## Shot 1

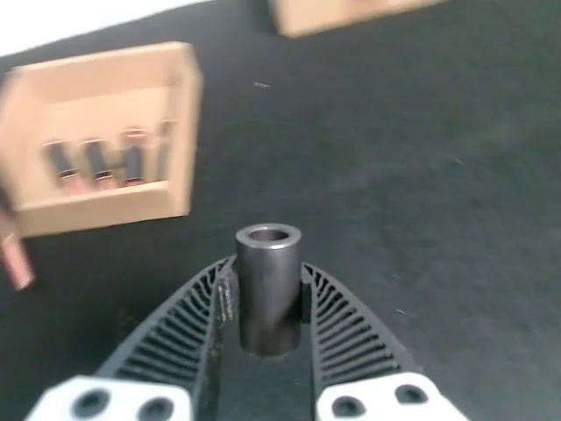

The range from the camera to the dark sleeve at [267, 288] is 118 mm.
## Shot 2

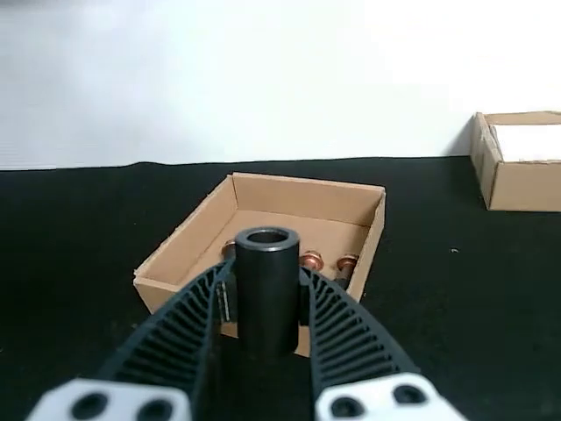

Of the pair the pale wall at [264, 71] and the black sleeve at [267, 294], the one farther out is the pale wall.
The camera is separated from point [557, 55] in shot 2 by 372 mm.
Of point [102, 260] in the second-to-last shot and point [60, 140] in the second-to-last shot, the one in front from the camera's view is point [102, 260] in the second-to-last shot.
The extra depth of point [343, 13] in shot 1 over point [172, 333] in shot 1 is 296 mm.
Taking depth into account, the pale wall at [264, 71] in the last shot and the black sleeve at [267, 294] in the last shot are 361 mm apart.
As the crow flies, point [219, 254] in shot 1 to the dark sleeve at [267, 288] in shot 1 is 180 mm.
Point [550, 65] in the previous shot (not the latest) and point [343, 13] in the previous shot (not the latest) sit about 188 mm from each other.
